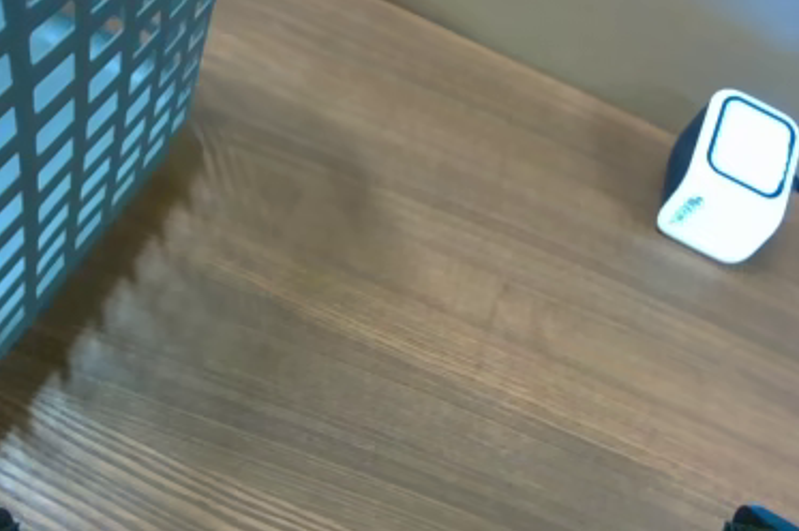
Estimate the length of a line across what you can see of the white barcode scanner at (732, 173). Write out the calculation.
Actual size ≈ 13.9 cm
Edge pixels: (695, 249), (766, 105)
Size in the image = √((766 − 695)² + (249 − 105)²) = 161 px
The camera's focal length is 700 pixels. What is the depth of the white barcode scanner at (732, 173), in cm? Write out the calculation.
Distance = focal length × actual size / size in the image = 700 × 13.9 / 161 = 60.4 cm
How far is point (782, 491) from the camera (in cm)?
49.0
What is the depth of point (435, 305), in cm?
49.4
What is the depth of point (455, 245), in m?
0.53
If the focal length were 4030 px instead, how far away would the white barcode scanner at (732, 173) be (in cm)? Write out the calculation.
Distance = focal length × actual size / size in the image = 4030 × 13.9 / 161 = 347.9 cm
